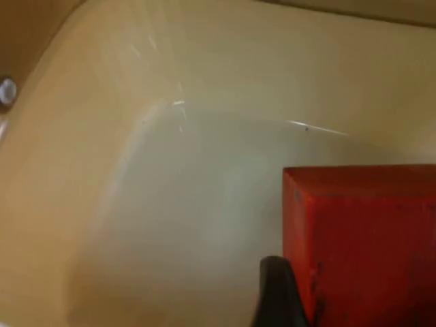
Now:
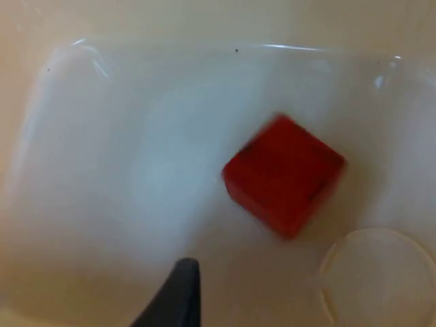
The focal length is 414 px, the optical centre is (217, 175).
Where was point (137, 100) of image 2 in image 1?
[215, 163]
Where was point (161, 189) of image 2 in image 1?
[228, 245]
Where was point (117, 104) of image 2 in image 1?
[197, 164]
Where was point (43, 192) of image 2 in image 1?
[124, 231]
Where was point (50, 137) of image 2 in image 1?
[136, 184]
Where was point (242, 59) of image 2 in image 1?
[311, 143]
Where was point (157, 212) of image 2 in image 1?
[223, 265]
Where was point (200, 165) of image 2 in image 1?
[265, 228]
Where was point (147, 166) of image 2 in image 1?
[218, 222]
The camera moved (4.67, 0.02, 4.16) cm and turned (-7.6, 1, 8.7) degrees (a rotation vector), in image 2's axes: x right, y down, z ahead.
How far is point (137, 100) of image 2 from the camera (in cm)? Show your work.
Match in image 1: (215, 163)
Lens distortion: small
Without the rotation = (215, 163) rotated by (7.6, -1, -8.7) degrees = (202, 109)
Shift in x = 202 - 137 = 65 px
Pixels from centre = 202 - 217 = -15 px
Depth = (focal length * move right - pixels from centre * move ahead) / shift = (414 * 4.67 - (-15) * 4.16) / 65 = (1933.38 - (-62.4)) / 65 = 1995.78 / 65 = 30.7 cm
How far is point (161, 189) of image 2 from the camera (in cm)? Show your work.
Match in image 1: (228, 245)
Lens distortion: small
Without the rotation = (228, 245) rotated by (7.6, -1, -8.7) degrees = (227, 188)
Shift in x = 227 - 161 = 66 px
Pixels from centre = 227 - 217 = 10 px
Depth = (focal length * move right - pixels from centre * move ahead) / shift = (414 * 4.67 - 10 * 4.16) / 66 = (1933.38 - 41.6) / 66 = 1891.78 / 66 = 28.7 cm
